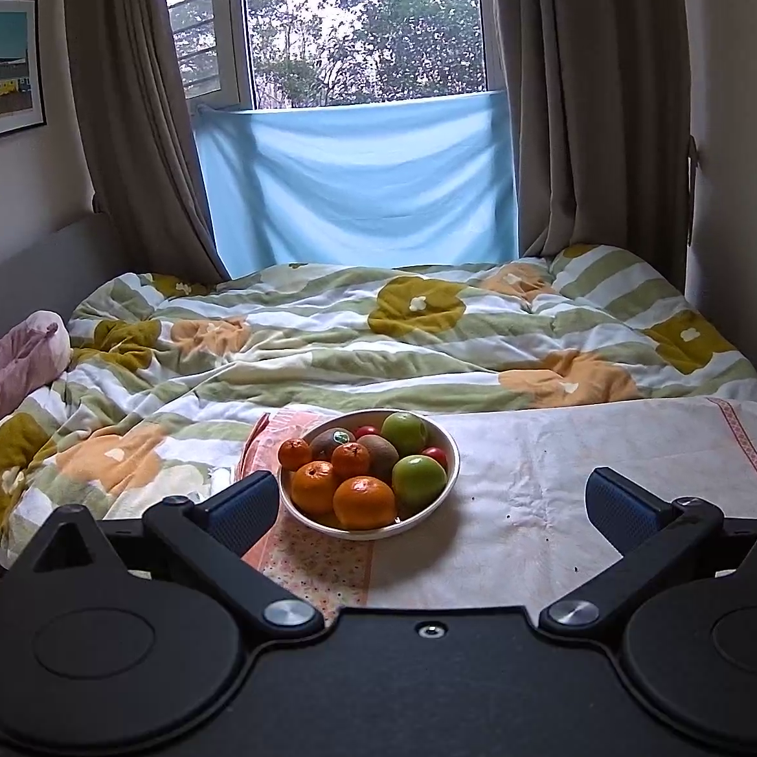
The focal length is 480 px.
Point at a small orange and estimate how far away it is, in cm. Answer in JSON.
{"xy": [365, 504], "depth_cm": 44.0}
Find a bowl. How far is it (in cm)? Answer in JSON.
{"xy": [440, 440], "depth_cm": 54.1}
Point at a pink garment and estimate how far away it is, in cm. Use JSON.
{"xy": [30, 357], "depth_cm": 86.3}
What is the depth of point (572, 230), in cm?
142.1
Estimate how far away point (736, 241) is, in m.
1.20
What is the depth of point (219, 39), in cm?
134.6
